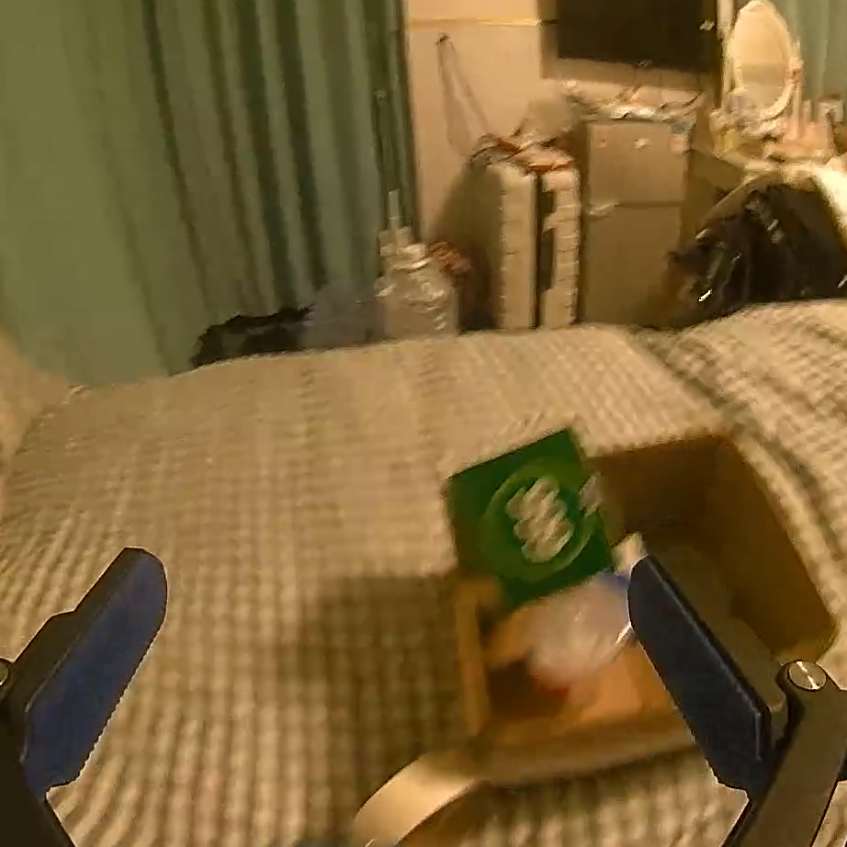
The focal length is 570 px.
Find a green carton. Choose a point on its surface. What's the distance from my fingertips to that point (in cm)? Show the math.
Where the fingertips would meet: pixel (394, 541), depth ≈ 13.1 cm
Green carton: pixel (522, 510), depth ≈ 29.8 cm
Ahead = object depth - fingertip depth = 29.8 - 13.1 = 16.7 cm
Right of the fingertips ≈ 6.9 cm
Down from the fingertips ≈ 2.8 cm
Straight-line distance = √(ahead² + right² + down²) = √(16.7² + 6.9² + 2.8²) = 18.3 cm
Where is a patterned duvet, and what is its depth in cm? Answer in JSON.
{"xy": [282, 485], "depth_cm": 52.5}
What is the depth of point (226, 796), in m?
0.29
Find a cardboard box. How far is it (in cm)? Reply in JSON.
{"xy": [695, 502], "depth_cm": 40.8}
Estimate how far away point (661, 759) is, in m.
0.28
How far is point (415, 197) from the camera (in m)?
2.14
